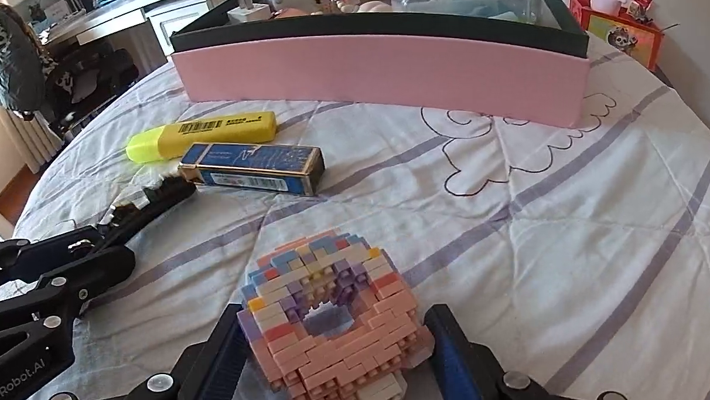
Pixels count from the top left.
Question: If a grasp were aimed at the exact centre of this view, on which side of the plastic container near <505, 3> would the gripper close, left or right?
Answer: Left

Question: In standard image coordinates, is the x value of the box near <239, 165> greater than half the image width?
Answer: No

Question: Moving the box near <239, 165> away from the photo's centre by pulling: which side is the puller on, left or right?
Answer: Left

